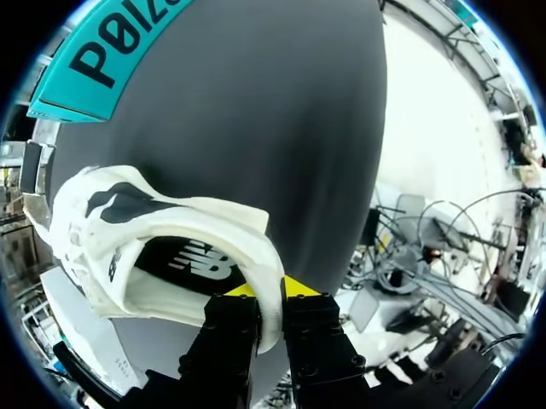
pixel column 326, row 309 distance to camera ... 7.3 cm
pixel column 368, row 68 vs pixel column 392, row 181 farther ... pixel column 392, row 181
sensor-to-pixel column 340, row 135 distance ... 17.9 cm
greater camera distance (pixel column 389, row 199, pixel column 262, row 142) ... pixel column 389, row 199
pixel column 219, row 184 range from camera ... 18.4 cm
